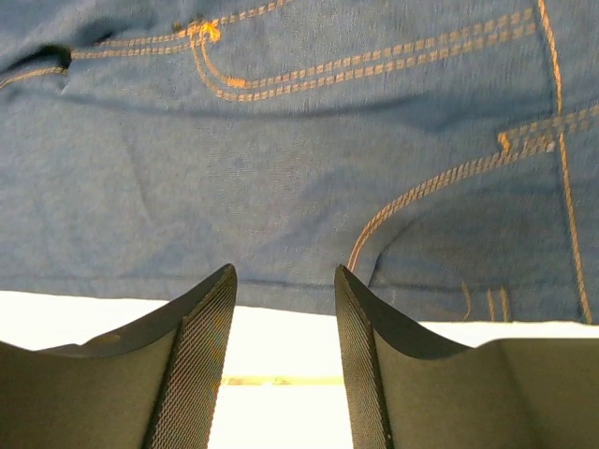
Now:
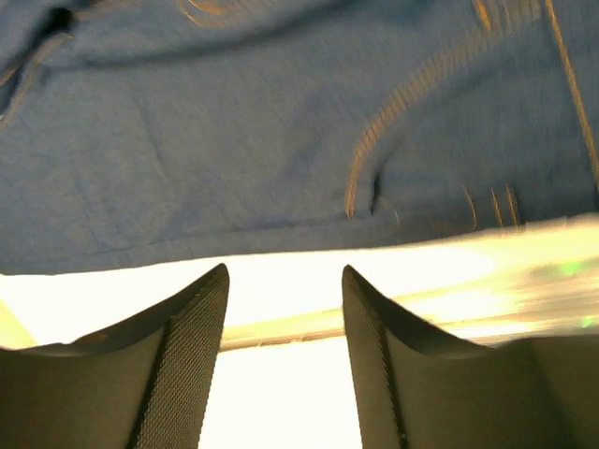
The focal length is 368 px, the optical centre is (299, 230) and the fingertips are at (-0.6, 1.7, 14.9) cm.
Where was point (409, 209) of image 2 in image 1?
[407, 290]
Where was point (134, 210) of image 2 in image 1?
[105, 242]
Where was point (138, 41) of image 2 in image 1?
[143, 93]
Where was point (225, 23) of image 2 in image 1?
[246, 98]
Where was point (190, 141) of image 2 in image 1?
[182, 189]
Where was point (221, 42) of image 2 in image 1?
[237, 112]
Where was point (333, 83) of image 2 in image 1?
[348, 166]
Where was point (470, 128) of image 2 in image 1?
[473, 229]
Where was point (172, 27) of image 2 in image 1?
[186, 89]
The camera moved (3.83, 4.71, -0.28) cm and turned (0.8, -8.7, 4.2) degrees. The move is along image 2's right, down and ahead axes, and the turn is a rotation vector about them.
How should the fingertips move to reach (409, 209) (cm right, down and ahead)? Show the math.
Same point in image 1: (407, 290)
Lens distortion: small
Without the rotation = (407, 290) rotated by (-0.8, 8.7, -4.2) degrees = (476, 288)
Parallax in y = 288 - 209 = 79 px
Pixels from centre = 288 - 230 = 58 px
Depth = (focal length * move down - pixels from centre * move ahead) / parallax = (368 * 4.71 - 58 * (-0.28)) / 79 = (1733.28 - (-16.24)) / 79 = 1749.52 / 79 = 22.1 cm
Right of the camera = (x - centre x) * depth / focal length = (409 - 299) * 22.1 / 368 = 6.6 cm
Down from the camera = (y - centre y) * depth / focal length = (209 - 230) * 22.1 / 368 = -1.3 cm
Offset = (right, down, depth) - fingertips = (6.6, -1.3, 22.1) - (-0.6, 1.7, 14.9) = (7.2, -3.0, 7.2) cm
Between the fingers? no
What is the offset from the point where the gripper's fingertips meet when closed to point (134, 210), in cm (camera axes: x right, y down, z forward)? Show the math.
Same point in image 1: (105, 242)
Lens distortion: small
Without the rotation = (105, 242) rotated by (-0.8, 8.7, -4.2) degrees = (173, 258)
Parallax in y = 258 - 210 = 48 px
Pixels from centre = 258 - 230 = 28 px
Depth = (focal length * move down - pixels from centre * move ahead) / parallax = (368 * 4.71 - 28 * (-0.28)) / 48 = (1733.28 - (-7.84)) / 48 = 1741.12 / 48 = 36.3 cm
Right of the camera: about -16.4 cm
Down from the camera: about -2.0 cm
Offset = (right, down, depth) - fingertips = (-16.4, -2.0, 36.3) - (-0.6, 1.7, 14.9) = (-15.8, -3.7, 21.4) cm
Between the fingers? no
